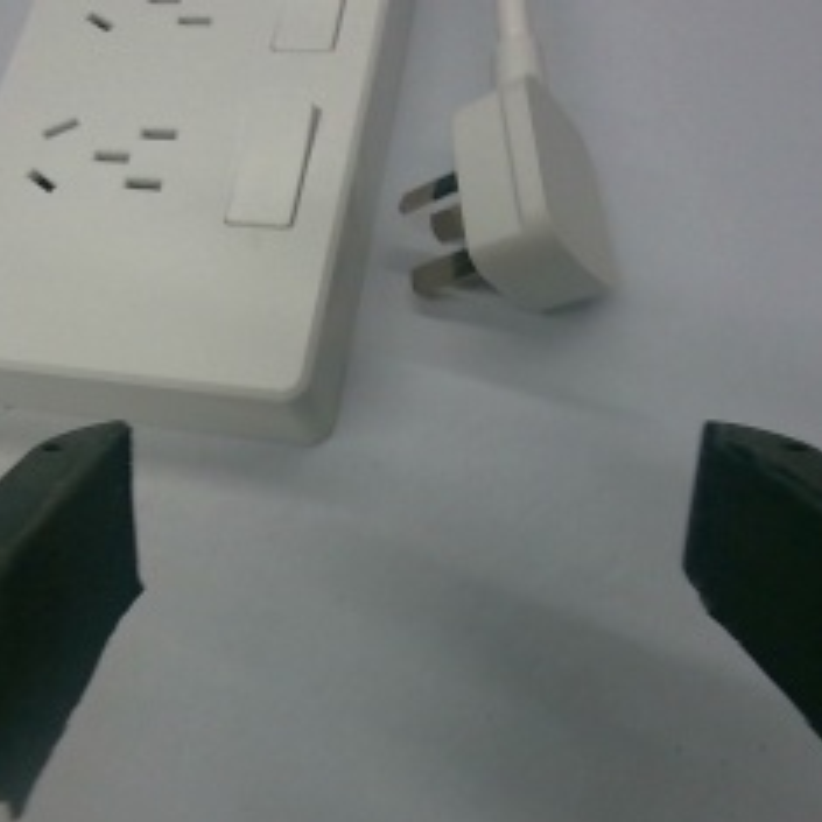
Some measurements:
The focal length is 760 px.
Suppose the power strip was accidentally set down in the white plug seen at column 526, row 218's spot. To return it, should it go right or left in this view?
Left.

Which would survive longer if the image were gradually cropped from the left: the power strip or the white plug?
The white plug.

